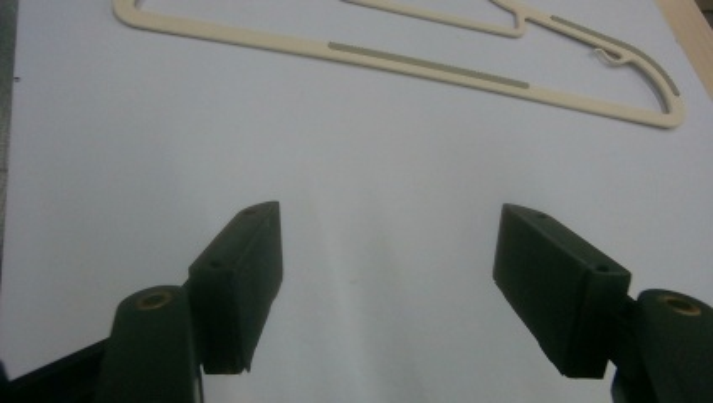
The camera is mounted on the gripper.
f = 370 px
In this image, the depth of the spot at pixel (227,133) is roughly 0.214 m.
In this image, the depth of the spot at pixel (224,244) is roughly 0.078 m.
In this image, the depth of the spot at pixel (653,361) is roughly 0.056 m.
